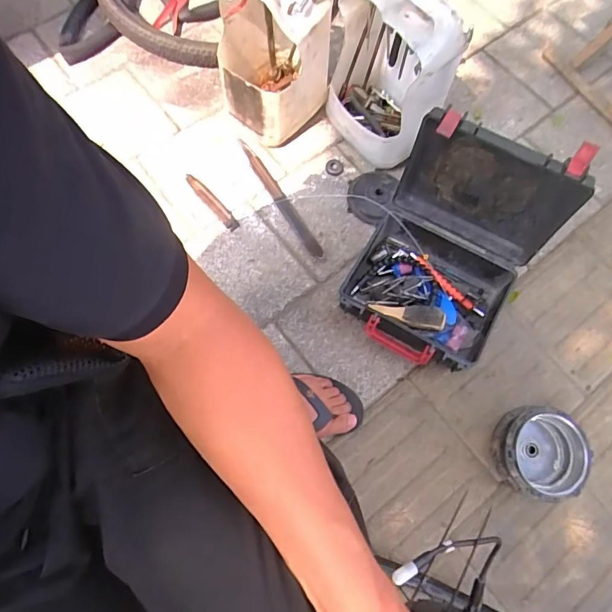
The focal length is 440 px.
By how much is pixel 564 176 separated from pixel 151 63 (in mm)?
989

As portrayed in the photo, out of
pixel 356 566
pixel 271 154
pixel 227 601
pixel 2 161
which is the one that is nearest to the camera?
pixel 2 161

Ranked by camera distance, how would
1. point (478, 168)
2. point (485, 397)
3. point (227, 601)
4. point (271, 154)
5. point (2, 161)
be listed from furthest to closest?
point (271, 154)
point (485, 397)
point (478, 168)
point (227, 601)
point (2, 161)

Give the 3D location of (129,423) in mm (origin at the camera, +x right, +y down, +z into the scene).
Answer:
(-144, 96, 361)

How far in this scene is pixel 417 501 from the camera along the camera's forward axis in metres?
0.767

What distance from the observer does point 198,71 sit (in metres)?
1.074

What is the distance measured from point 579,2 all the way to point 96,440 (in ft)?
4.805

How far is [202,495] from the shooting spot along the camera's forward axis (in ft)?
1.153

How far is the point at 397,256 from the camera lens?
90.0 cm

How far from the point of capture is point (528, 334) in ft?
2.870

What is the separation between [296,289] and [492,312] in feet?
1.285

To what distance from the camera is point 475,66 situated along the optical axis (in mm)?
1121

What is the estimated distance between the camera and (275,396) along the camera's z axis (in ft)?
0.997

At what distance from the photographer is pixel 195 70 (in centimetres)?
107.3

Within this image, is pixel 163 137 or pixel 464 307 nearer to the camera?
pixel 464 307

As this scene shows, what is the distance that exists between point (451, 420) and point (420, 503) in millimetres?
157

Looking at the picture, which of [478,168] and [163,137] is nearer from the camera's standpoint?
[478,168]

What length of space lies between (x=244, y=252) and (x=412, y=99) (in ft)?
1.590

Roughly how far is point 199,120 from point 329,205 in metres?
0.374

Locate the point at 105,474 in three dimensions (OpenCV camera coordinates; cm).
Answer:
(-15.5, 13.1, 34.4)

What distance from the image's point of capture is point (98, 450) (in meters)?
0.348

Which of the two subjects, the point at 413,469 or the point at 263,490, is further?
the point at 413,469

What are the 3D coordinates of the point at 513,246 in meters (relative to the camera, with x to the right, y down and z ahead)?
(0.390, -0.112, 0.820)
